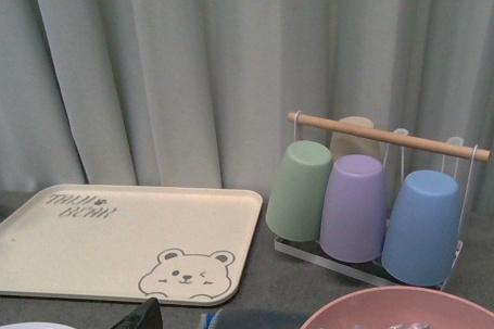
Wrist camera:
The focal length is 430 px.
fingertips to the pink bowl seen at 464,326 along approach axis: 20 cm
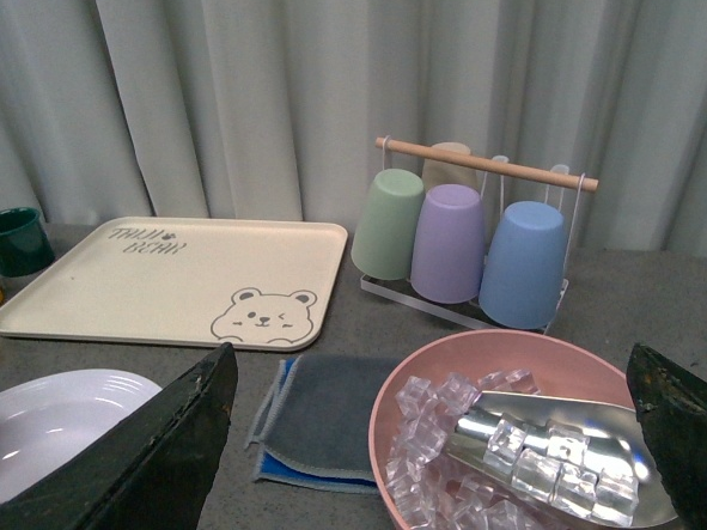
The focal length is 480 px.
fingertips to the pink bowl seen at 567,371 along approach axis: 20 cm
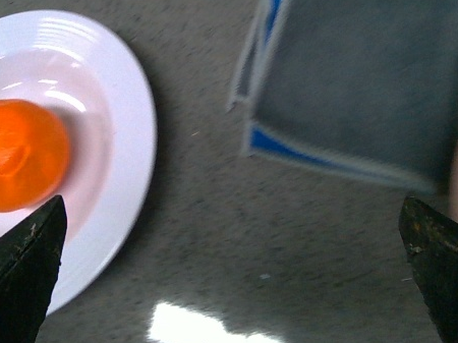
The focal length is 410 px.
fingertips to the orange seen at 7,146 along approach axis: 13 cm
